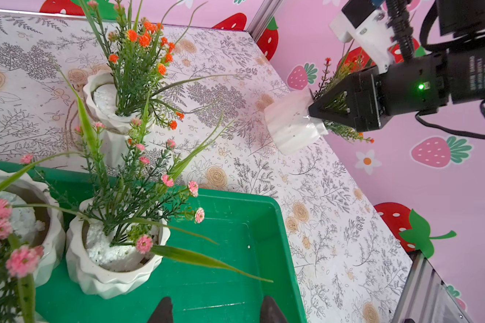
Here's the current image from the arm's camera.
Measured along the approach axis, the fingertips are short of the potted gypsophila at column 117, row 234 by 10.3 cm.
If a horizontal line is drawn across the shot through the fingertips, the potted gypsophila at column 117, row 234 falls above it.
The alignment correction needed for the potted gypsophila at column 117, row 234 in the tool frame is 8.9 cm left and 5.8 cm down.
